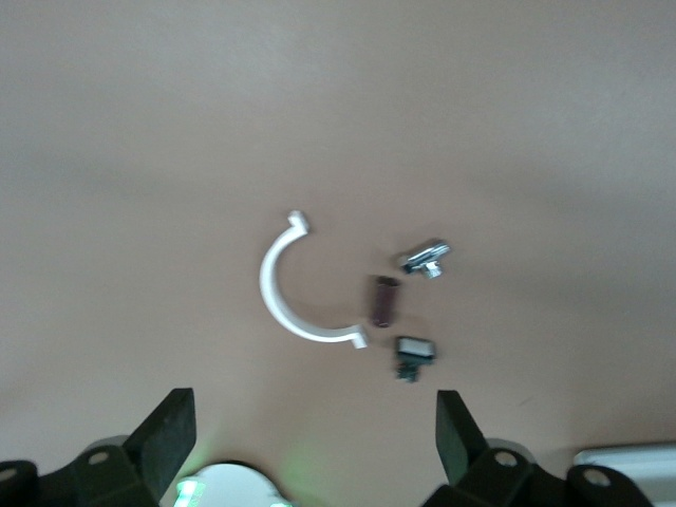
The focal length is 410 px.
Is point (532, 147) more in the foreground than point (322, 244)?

yes

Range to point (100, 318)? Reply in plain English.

The camera is separated from point (100, 318) by 0.605 m.

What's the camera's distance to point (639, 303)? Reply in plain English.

The camera is separated from point (639, 303) by 0.502 m.

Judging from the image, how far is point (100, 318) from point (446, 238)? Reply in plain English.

The 3D distance between point (100, 318) and point (446, 238) comes to 0.510 m.

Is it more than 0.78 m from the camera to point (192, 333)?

no

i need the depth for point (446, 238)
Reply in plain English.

Looking through the camera, point (446, 238) is about 0.502 m away.

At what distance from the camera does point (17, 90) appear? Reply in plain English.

The camera sees point (17, 90) at a depth of 0.501 m.

